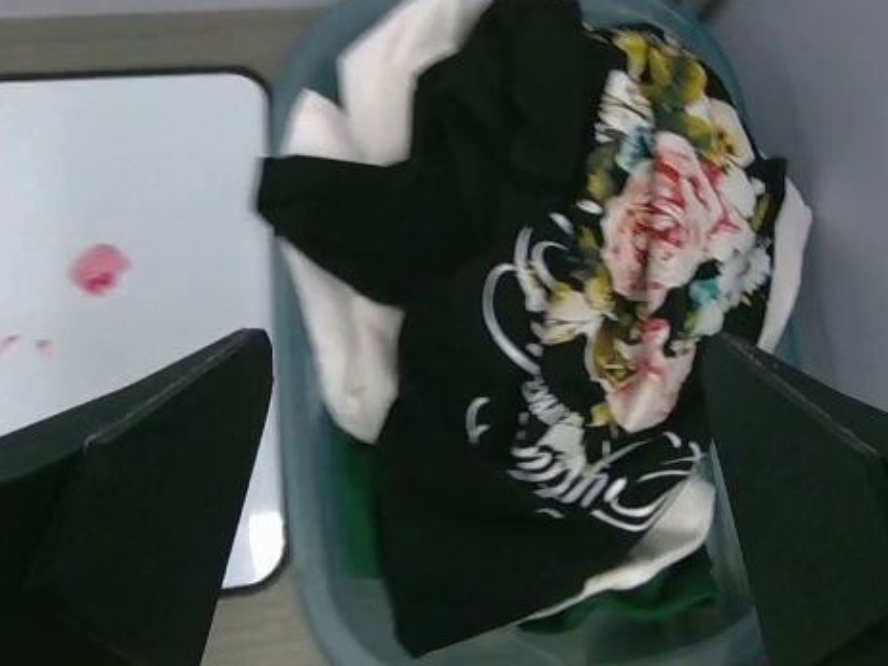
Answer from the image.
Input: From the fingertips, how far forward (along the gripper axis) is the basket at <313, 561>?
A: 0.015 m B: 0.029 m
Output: B: 0.029 m
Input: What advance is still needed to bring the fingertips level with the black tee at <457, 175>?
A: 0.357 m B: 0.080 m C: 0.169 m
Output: C: 0.169 m
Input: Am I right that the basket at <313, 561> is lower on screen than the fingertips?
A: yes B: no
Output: A: yes
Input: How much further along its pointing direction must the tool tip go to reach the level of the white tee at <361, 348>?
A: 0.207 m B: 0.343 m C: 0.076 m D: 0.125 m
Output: D: 0.125 m
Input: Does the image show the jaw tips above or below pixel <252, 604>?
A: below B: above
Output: B: above
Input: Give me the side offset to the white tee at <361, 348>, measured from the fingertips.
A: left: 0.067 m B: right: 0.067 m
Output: A: left: 0.067 m
